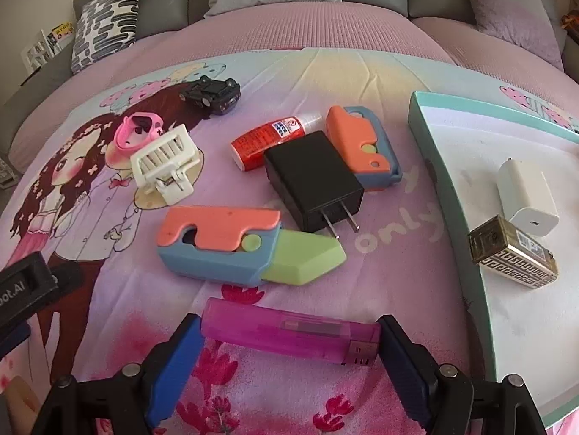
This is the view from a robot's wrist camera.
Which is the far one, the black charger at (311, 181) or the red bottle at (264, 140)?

red bottle

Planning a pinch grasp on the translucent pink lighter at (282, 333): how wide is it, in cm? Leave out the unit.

1.9

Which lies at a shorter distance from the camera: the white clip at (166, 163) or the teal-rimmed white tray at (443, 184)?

teal-rimmed white tray

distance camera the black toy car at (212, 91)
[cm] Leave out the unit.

19.5

